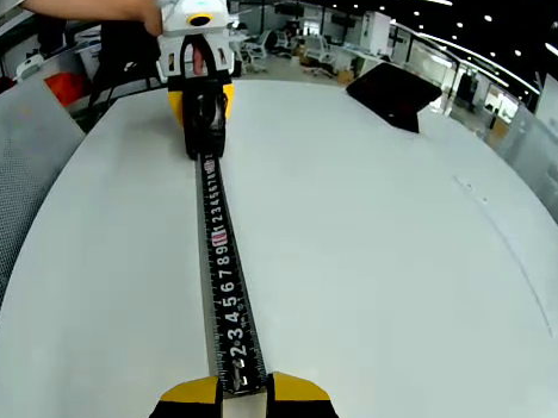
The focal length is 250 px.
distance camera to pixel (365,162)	30 cm
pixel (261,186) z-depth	23 cm
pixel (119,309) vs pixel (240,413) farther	pixel (119,309)
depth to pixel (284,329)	13 cm
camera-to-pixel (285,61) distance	436 cm
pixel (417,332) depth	14 cm
